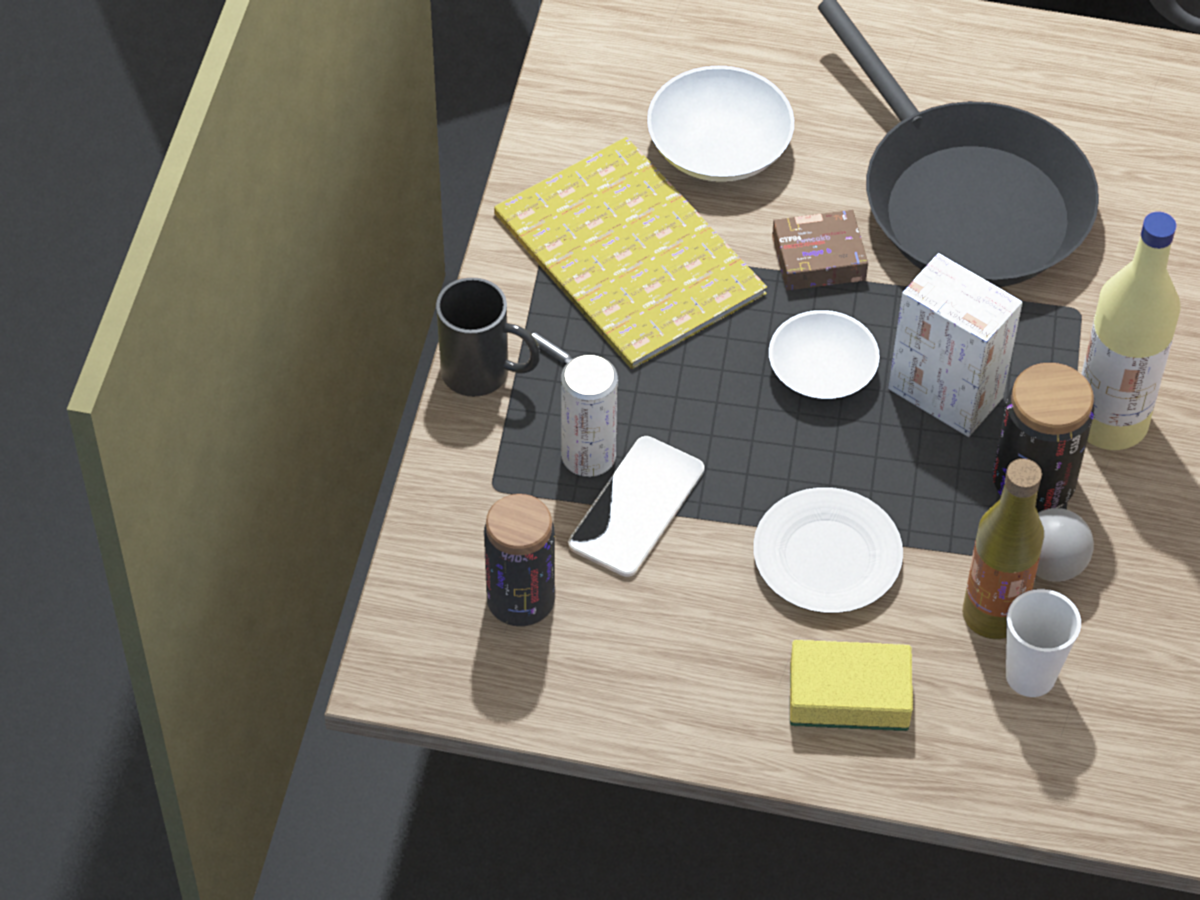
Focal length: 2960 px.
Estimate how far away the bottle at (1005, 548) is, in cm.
264.6
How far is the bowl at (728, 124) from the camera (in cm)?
310.3
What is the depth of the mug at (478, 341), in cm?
303.9
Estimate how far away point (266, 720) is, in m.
3.26
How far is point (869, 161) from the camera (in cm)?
306.8
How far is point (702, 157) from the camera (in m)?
3.12
